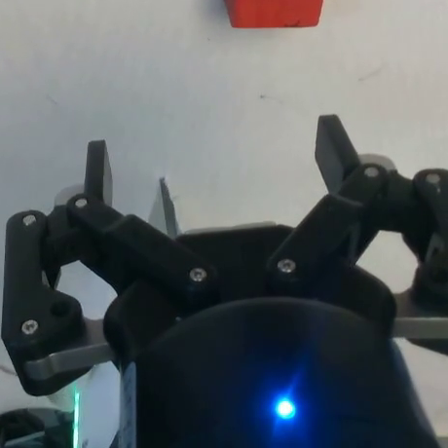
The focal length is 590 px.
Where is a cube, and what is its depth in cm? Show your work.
Position in the image: (276, 2)
Edge pixels: (225, 4), (322, 4)
Size in pixels = 322 − 225 = 97 px
Actual size ≈ 5.6 cm
Depth = focal length × actual size ÷ size in pixels = 590 × 5.6 ÷ 97 = 34.1 cm
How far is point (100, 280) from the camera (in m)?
0.549
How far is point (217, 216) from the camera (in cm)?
50.2
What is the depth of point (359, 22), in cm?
39.4
